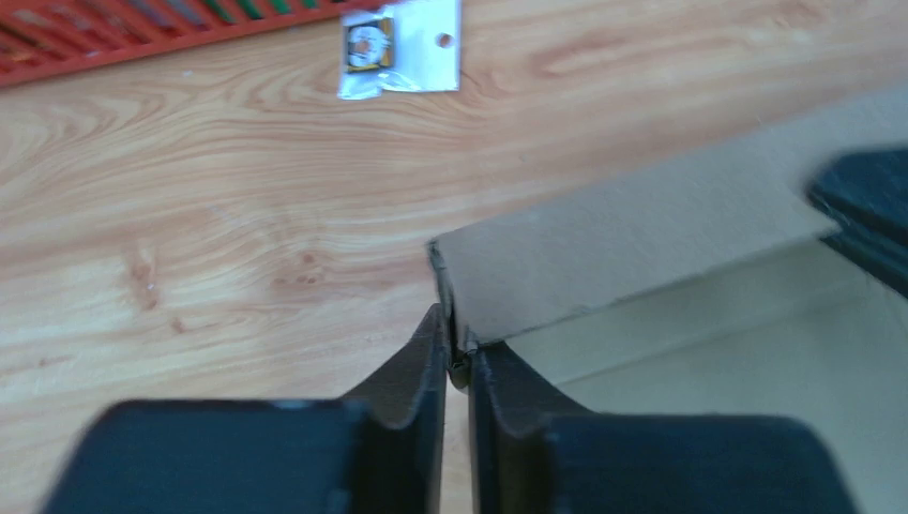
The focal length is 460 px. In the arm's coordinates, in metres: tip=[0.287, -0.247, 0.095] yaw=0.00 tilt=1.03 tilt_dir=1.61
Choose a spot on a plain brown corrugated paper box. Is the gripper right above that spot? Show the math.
Plain brown corrugated paper box: pixel (609, 273)
Going straight down, the gripper lands at: (468, 319)
Offset right in the image ≈ 0.037 m
Offset up in the image ≈ 0.009 m
Image right, in the arm's axes = (cos(yaw), sin(yaw)) = (cos(0.00), sin(0.00)) = (1.000, 0.000)
Image up, in the arm's axes = (-sin(yaw), cos(yaw)) = (0.000, 1.000)
Move = offset right * image right + offset up * image up = 0.037 * (1.000, 0.000) + 0.009 * (0.000, 1.000) = (0.037, 0.009) m
Goal = tip + move = (0.287, -0.247) + (0.037, 0.009) = (0.324, -0.238) m
Distance to move = sqrt(0.037^2 + 0.009^2) = 0.038 m
Lined up (within 0.02 m)? 0.038 >= 0.02, so no
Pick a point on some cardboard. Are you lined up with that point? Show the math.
Cardboard: pixel (538, 267)
Going straight down, the gripper lands at: (468, 319)
Offset right in the image ≈ 0.022 m
Offset up in the image ≈ 0.011 m
Image right, in the arm's axes = (cos(yaw), sin(yaw)) = (cos(0.00), sin(0.00)) = (1.000, 0.000)
Image up, in the arm's axes = (-sin(yaw), cos(yaw)) = (0.000, 1.000)
Move = offset right * image right + offset up * image up = 0.022 * (1.000, 0.000) + 0.011 * (0.000, 1.000) = (0.022, 0.011) m
Goal = tip + move = (0.287, -0.247) + (0.022, 0.011) = (0.309, -0.236) m
Distance to move = sqrt(0.022^2 + 0.011^2) = 0.025 m
Lined up (within 0.02 m)? 0.025 >= 0.02, so no
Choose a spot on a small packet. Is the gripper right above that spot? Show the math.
Small packet: pixel (402, 38)
Going straight down, the gripper lands at: (468, 319)
Offset right in the image ≈ -0.036 m
Offset up in the image ≈ 0.146 m
Image right, in the arm's axes = (cos(yaw), sin(yaw)) = (cos(0.00), sin(0.00)) = (1.000, 0.000)
Image up, in the arm's axes = (-sin(yaw), cos(yaw)) = (0.000, 1.000)
Move = offset right * image right + offset up * image up = -0.036 * (1.000, 0.000) + 0.146 * (0.000, 1.000) = (-0.036, 0.146) m
Goal = tip + move = (0.287, -0.247) + (-0.036, 0.146) = (0.251, -0.101) m
Distance to move = sqrt((-0.036)^2 + 0.146^2) = 0.150 m
Lined up (within 0.02 m)? 0.150 >= 0.02, so no
